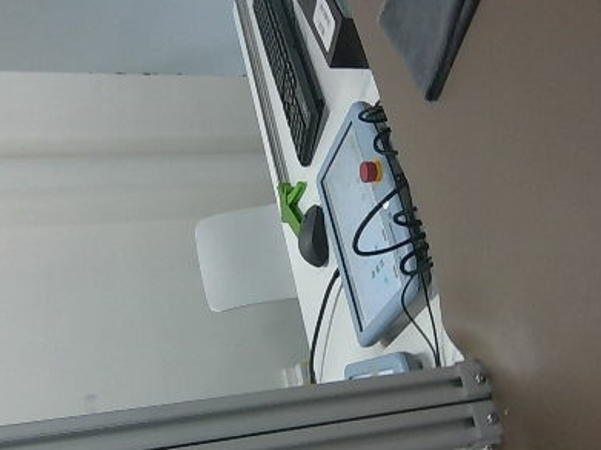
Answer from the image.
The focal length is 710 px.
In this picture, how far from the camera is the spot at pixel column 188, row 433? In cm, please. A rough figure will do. I'd estimate 51 centimetres.
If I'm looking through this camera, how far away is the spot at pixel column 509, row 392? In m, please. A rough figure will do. Roughly 0.56 metres.
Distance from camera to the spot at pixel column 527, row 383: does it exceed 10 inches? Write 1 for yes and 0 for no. 1
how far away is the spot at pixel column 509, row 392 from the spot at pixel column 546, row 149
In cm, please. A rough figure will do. My estimate is 19 centimetres.
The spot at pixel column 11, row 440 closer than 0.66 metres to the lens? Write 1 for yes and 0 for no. 1
